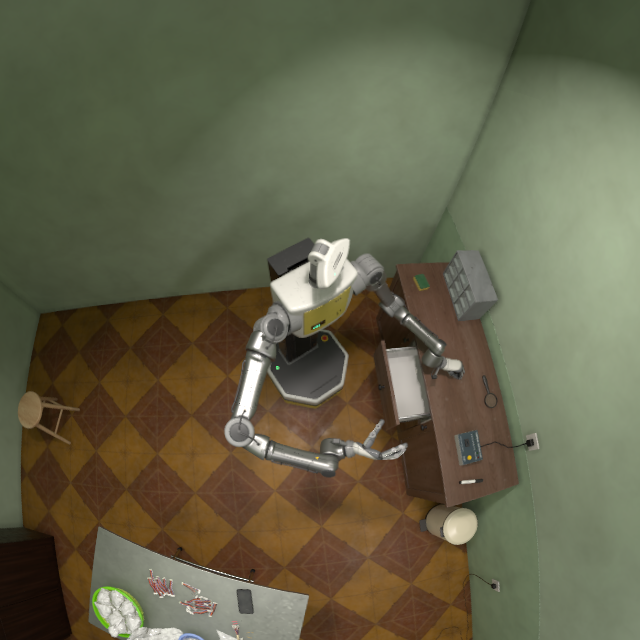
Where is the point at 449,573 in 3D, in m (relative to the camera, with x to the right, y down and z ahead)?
(0.962, 1.882, 1.771)

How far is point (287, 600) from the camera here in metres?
1.149

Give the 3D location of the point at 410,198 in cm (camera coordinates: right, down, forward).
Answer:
(58.5, -78.5, 195.3)

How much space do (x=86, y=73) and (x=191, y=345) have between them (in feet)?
6.767

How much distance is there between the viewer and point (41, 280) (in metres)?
2.084

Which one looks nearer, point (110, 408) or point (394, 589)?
point (394, 589)

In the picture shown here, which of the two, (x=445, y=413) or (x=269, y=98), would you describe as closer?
(x=269, y=98)

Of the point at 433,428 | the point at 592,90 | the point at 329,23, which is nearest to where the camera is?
the point at 592,90

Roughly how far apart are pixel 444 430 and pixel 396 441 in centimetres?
80.1

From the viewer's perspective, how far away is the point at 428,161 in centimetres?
167.3

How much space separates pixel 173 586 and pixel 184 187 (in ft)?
7.067

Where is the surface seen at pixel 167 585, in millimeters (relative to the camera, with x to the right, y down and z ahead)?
(-767, 1335, 1126)

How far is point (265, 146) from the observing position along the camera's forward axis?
1.496 metres

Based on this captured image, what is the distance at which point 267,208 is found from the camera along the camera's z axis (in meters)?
1.914

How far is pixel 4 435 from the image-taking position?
176.4cm

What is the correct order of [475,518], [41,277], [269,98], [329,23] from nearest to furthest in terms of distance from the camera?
[329,23]
[269,98]
[475,518]
[41,277]

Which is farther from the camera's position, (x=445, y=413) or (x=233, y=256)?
(x=233, y=256)

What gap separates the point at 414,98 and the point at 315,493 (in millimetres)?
2461

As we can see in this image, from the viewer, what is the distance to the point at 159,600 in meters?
1.078

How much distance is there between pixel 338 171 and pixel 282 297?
0.969m

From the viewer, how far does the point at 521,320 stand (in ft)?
4.601

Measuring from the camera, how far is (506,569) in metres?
1.335

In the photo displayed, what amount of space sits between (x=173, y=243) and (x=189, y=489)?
1755 millimetres
